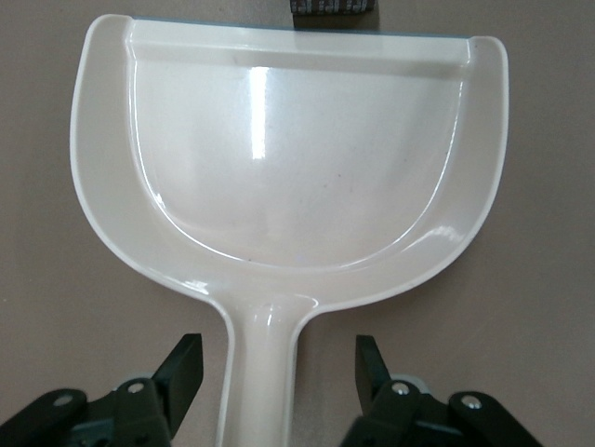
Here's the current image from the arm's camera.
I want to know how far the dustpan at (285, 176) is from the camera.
21.8 cm.

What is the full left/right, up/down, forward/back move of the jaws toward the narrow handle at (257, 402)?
Left by 0.8 cm / down by 1.0 cm / back by 1.5 cm.

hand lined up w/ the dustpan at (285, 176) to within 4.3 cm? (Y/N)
N.

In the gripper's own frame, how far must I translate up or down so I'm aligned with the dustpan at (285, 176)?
Up by 8.8 cm.

